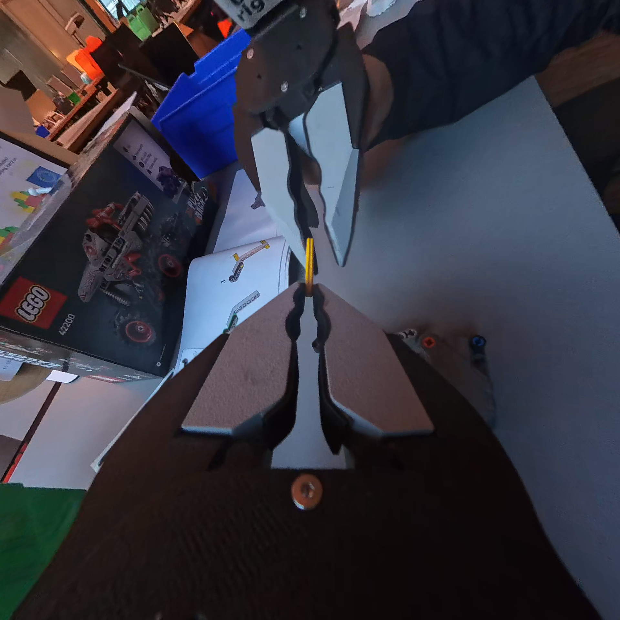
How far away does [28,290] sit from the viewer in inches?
7.43

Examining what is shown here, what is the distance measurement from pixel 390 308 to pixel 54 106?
5.291 meters

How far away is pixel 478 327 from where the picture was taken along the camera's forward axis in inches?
6.52

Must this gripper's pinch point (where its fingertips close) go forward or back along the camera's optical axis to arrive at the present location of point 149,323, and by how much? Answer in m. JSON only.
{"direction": "forward", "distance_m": 0.114}

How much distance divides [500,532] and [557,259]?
0.597 feet

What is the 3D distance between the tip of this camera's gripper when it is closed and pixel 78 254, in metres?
0.211

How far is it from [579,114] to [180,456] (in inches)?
18.25

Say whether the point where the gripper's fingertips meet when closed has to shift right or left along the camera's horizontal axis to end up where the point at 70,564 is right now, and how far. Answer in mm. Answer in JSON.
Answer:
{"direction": "left", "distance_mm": 40}

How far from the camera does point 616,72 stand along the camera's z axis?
0.862m

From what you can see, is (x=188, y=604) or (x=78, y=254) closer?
(x=188, y=604)

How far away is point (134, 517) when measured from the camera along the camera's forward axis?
4.7cm

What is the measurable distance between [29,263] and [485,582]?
28.9 cm

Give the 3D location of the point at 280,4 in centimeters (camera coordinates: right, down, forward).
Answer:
(-1.8, -18.3, 15.6)

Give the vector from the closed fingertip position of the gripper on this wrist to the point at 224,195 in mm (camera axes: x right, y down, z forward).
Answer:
(-135, -166, 259)

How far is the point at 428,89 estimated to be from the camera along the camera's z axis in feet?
0.761

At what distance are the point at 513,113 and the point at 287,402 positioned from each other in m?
0.318

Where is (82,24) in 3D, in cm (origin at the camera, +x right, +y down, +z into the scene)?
(-365.2, -457.3, 416.9)

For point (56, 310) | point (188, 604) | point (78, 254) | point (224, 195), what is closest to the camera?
point (188, 604)

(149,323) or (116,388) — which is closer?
(149,323)

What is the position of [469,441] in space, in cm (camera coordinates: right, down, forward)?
(3.8, 3.1, 6.2)

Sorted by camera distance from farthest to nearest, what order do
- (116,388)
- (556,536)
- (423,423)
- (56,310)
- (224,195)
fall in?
(224,195) > (116,388) > (56,310) > (556,536) > (423,423)

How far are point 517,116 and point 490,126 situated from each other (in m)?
0.020

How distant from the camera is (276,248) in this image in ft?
0.850

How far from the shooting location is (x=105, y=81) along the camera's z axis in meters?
3.839

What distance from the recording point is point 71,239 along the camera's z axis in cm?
21.8

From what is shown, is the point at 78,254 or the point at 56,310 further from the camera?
the point at 78,254

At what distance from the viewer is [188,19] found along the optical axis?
2434 millimetres
